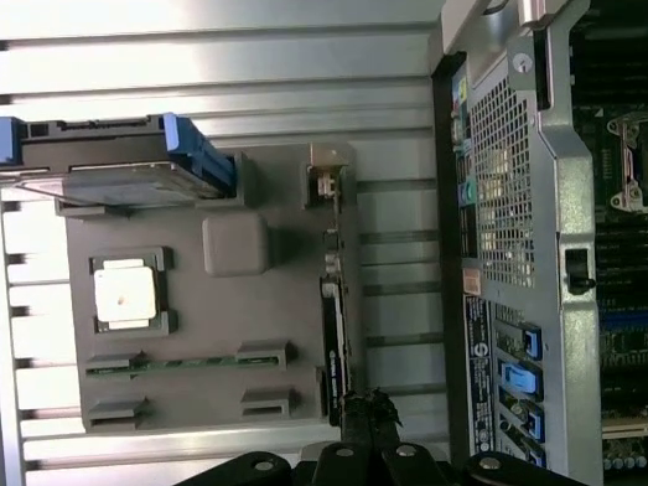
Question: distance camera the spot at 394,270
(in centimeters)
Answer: 37.4 cm

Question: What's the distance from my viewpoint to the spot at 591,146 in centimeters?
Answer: 34.9 cm

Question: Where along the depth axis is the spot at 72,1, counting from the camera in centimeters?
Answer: 38.3 cm

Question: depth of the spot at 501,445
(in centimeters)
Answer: 34.1 cm

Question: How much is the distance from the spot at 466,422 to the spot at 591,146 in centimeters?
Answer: 22.3 cm

